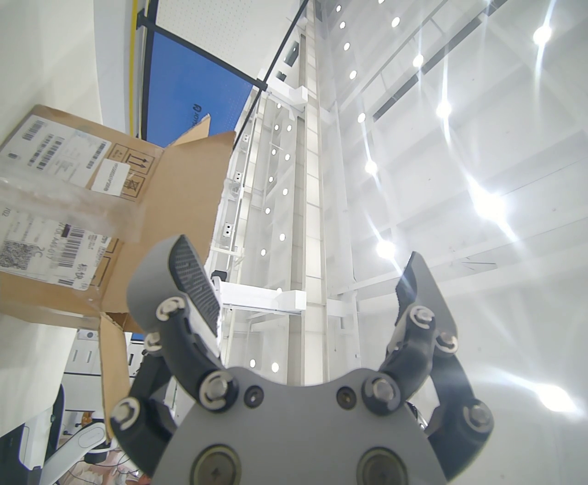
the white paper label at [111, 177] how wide 0.032 meters.
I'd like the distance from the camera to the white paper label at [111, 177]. 0.252 meters.
